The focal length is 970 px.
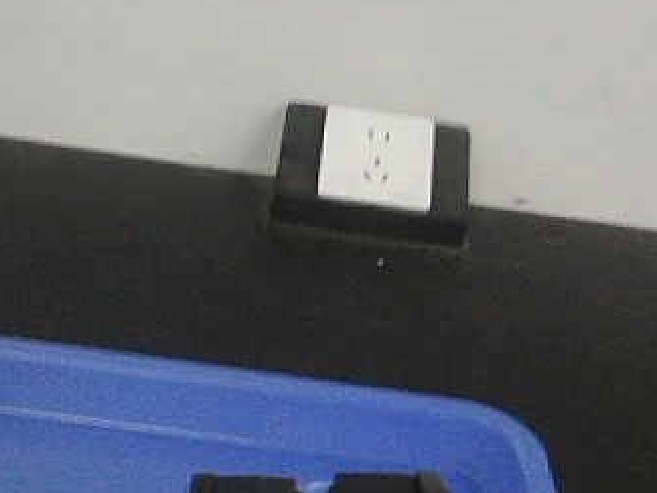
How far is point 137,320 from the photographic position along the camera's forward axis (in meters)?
0.57

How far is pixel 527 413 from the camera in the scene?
0.56 m

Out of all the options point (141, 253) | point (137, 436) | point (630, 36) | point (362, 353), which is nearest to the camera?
point (137, 436)

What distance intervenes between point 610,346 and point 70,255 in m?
0.36

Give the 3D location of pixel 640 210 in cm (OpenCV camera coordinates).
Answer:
(25.8, -3.0, 81.9)

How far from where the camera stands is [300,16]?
0.75 metres

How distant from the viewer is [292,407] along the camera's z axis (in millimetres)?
487

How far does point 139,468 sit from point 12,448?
0.200 ft

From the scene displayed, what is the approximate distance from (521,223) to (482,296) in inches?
5.31

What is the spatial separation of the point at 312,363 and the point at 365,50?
0.965 feet

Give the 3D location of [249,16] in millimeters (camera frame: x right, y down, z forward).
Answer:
(-60, -174, 746)

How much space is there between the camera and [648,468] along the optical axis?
20.93 inches

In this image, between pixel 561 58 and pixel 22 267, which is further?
pixel 561 58

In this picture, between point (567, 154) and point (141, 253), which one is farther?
point (567, 154)

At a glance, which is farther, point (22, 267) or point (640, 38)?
point (640, 38)

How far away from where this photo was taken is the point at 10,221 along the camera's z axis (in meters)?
0.66

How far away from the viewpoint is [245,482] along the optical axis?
0.11 m

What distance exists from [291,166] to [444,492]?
0.63 metres

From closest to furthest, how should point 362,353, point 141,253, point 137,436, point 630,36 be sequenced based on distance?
point 137,436 < point 362,353 < point 141,253 < point 630,36

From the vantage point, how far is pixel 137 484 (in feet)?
1.49

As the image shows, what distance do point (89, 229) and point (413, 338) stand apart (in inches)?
9.15

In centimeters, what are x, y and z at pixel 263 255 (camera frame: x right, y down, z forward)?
(-4.5, 0.6, 67.0)

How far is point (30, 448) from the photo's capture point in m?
0.46
